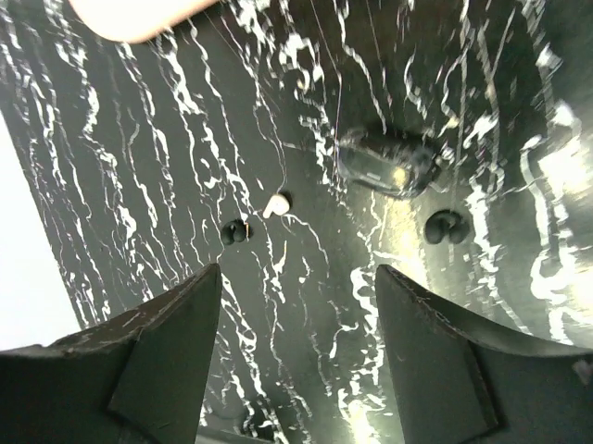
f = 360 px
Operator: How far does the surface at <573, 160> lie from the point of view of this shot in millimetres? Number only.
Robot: 209
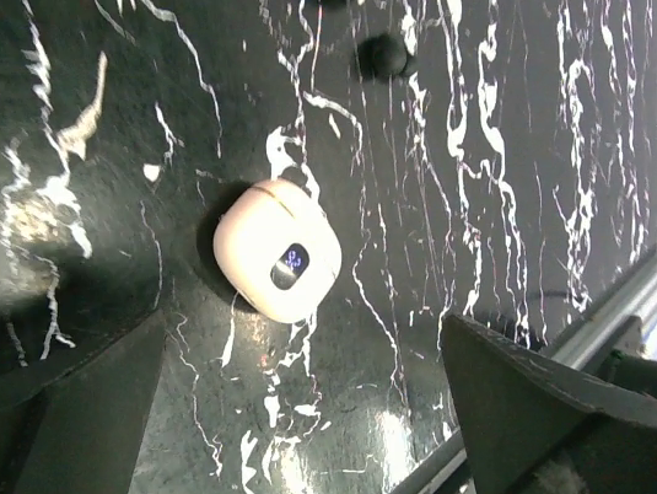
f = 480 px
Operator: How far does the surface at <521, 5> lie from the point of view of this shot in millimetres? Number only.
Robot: 334
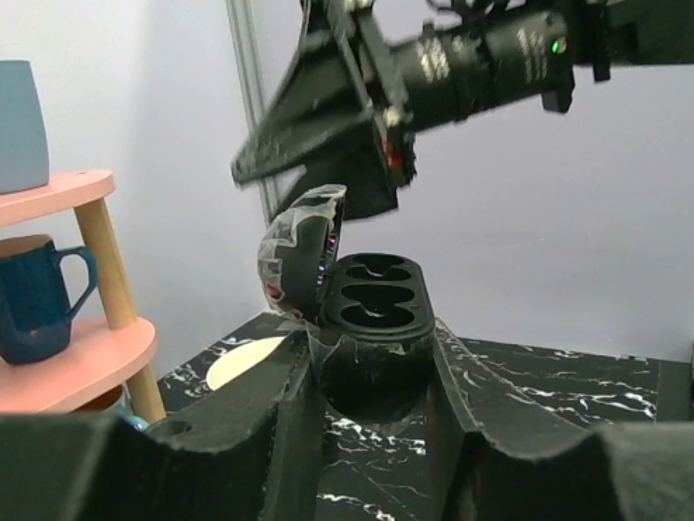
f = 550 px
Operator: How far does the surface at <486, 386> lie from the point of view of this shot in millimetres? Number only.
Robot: 93
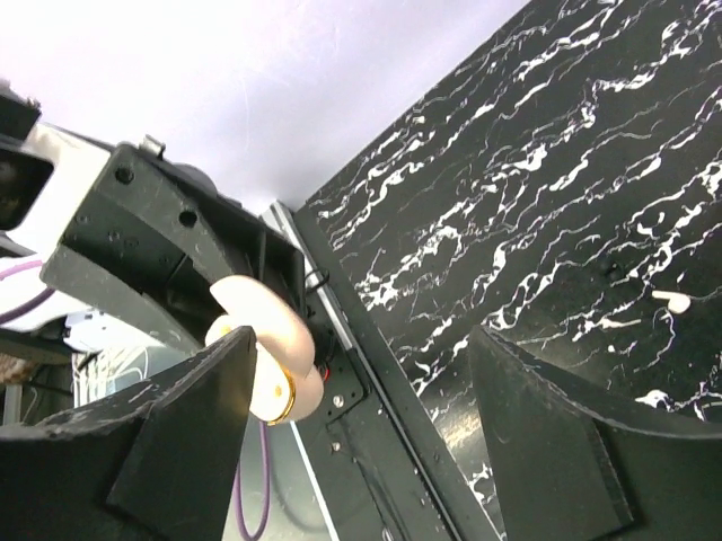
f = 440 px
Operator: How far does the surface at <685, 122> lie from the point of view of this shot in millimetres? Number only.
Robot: 480
